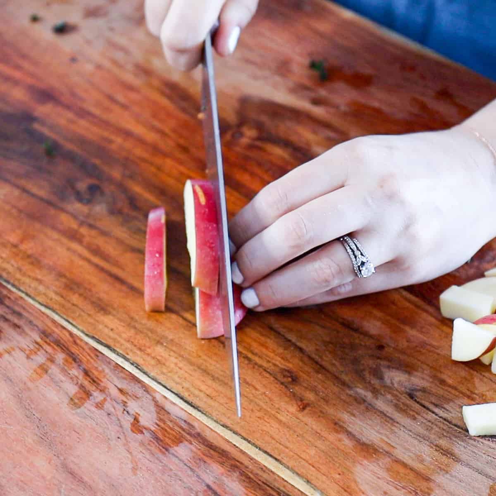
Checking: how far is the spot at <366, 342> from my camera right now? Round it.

roughly 47cm

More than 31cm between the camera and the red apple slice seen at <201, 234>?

yes

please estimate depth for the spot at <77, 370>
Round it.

roughly 46cm

